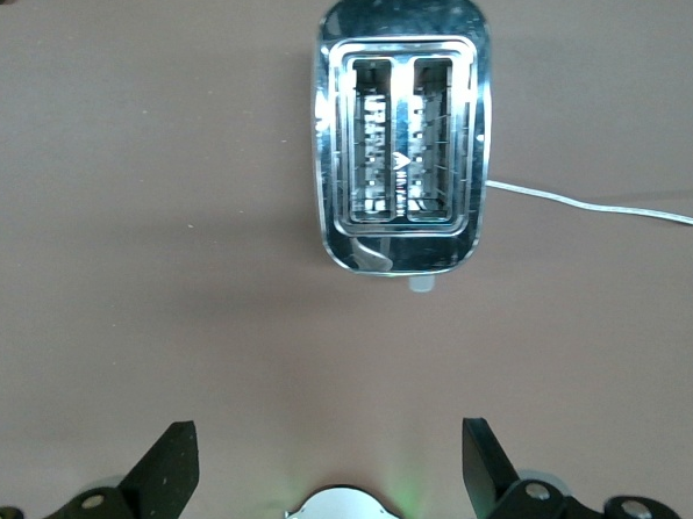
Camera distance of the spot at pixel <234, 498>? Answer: 71.5 cm
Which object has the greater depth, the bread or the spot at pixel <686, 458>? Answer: The camera can't see the bread from here.
